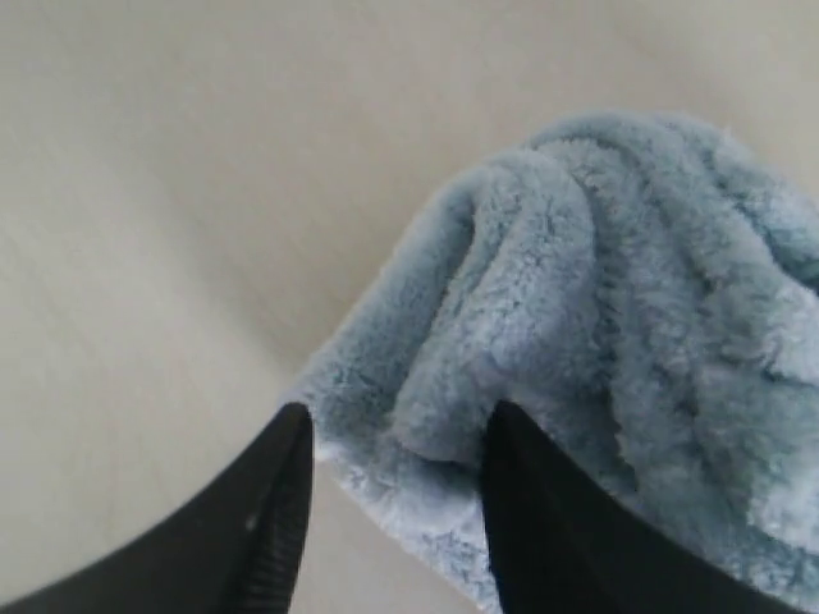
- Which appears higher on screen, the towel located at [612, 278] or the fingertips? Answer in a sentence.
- In the picture, the towel located at [612, 278] appears higher than the fingertips.
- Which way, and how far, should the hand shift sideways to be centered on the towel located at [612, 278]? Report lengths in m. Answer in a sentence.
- The left-right offset of the towel located at [612, 278] with respect to the end effector is 0.041 m right.
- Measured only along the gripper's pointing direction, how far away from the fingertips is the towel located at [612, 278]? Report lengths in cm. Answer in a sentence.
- The towel located at [612, 278] lies ahead of the gripper tips, along the gripper axis, by 1.6 cm.
